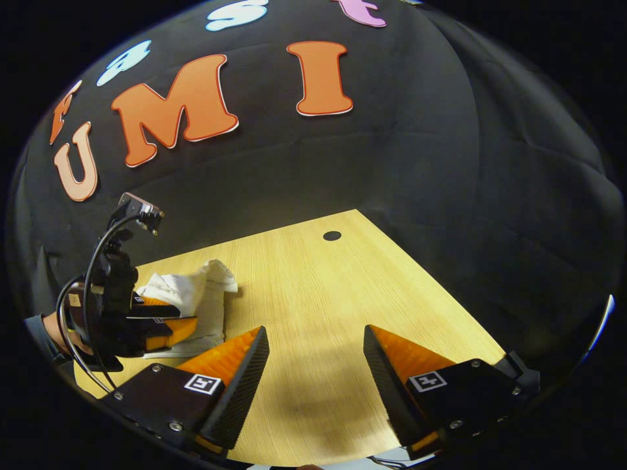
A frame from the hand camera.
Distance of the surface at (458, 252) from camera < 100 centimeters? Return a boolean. True
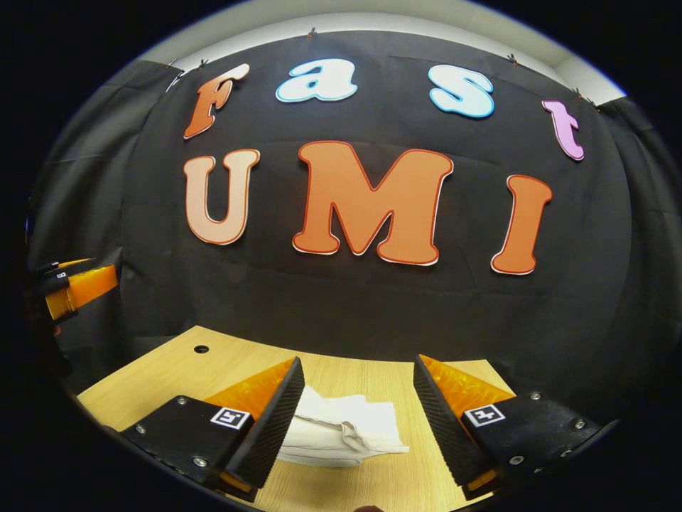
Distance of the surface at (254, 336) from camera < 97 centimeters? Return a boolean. True
